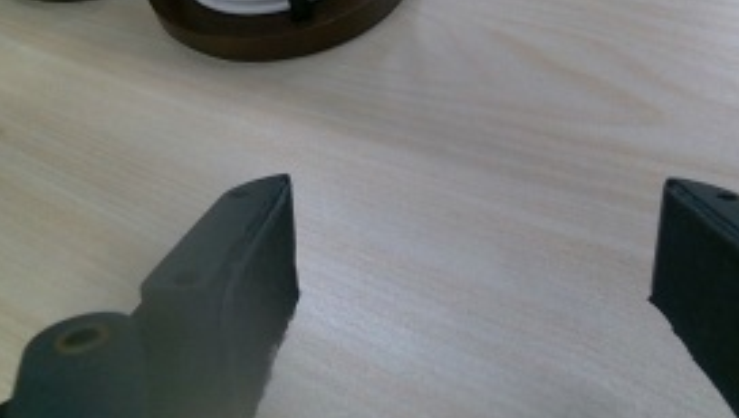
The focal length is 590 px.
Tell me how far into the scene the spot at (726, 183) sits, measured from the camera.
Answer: Estimated at 0.157 meters.
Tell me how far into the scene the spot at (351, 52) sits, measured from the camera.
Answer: Estimated at 0.209 meters.
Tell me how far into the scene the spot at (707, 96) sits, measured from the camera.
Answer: Estimated at 0.174 meters.
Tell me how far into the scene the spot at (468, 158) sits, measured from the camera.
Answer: Estimated at 0.176 meters.
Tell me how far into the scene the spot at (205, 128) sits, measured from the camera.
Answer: Estimated at 0.200 meters.
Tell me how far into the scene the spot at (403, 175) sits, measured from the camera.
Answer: Estimated at 0.177 meters.
